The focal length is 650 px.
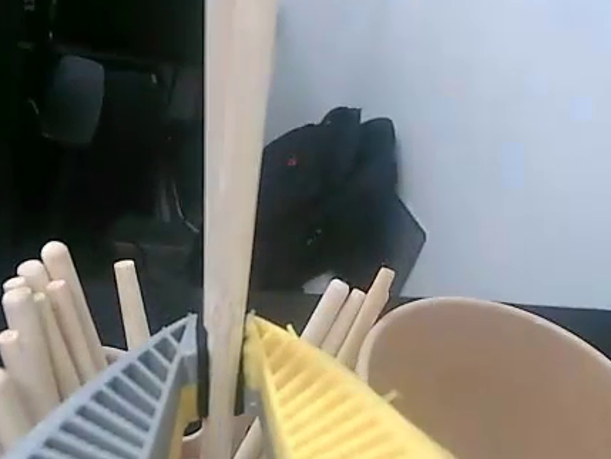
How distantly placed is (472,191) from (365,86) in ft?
1.216

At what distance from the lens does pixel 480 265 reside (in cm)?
101.8

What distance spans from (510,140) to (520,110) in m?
0.045

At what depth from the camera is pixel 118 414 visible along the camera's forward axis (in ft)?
0.319

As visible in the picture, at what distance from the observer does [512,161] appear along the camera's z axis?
0.954 m

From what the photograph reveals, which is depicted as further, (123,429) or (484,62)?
(484,62)

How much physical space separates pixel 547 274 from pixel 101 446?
0.892 m

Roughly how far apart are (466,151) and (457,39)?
181 mm

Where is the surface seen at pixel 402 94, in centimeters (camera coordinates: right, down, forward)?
(17.5, -24.4, 118.3)

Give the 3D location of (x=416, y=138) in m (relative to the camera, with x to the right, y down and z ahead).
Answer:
(0.195, -0.159, 1.148)

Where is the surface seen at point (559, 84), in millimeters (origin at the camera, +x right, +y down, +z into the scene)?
(335, -191, 873)

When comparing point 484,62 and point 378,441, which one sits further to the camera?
point 484,62

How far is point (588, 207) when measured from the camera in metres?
0.843

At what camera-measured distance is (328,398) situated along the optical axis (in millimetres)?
103

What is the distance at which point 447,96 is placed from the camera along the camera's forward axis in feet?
3.523

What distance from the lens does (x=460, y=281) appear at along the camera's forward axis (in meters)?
1.060

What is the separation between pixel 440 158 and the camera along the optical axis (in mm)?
1094

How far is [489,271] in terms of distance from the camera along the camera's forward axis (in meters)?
1.002

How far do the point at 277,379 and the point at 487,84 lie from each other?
95.7 centimetres

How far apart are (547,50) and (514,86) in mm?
69
